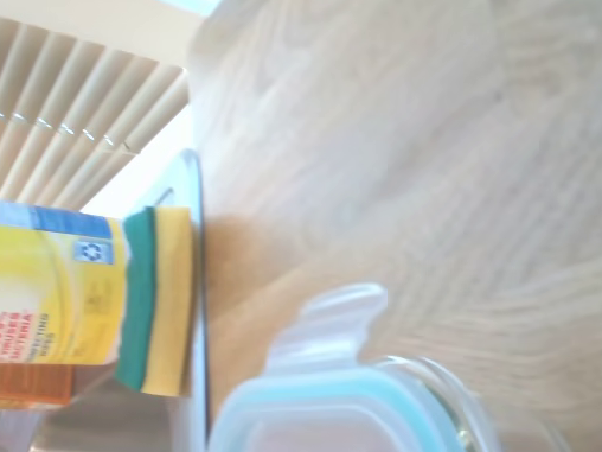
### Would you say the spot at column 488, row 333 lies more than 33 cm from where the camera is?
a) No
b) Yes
a)

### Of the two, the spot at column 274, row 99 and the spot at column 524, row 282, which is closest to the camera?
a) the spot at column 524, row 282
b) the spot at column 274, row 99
a)

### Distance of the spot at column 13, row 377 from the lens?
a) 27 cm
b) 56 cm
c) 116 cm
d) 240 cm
b)

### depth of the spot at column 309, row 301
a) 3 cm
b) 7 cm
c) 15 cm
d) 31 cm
d)

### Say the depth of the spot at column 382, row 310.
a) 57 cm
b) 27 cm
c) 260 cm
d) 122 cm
b)

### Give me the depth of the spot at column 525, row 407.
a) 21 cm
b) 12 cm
a)

